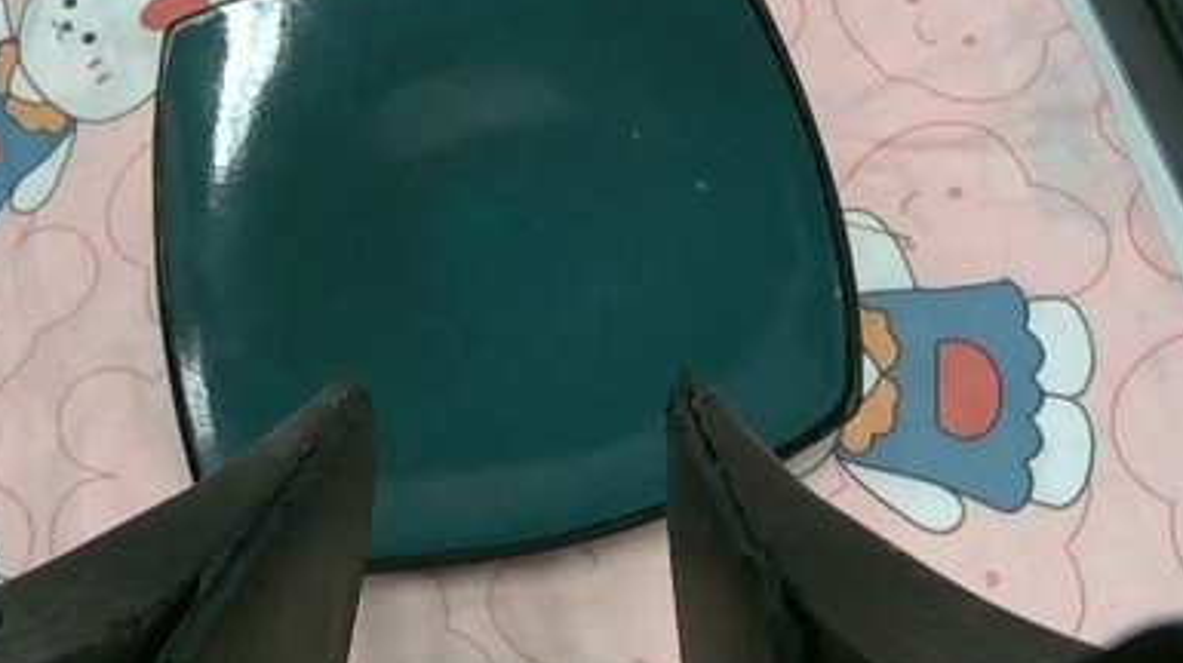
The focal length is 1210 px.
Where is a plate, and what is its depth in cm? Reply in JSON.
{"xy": [496, 170], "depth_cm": 34.2}
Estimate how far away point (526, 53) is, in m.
0.352
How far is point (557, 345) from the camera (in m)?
0.320
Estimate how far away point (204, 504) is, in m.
0.102
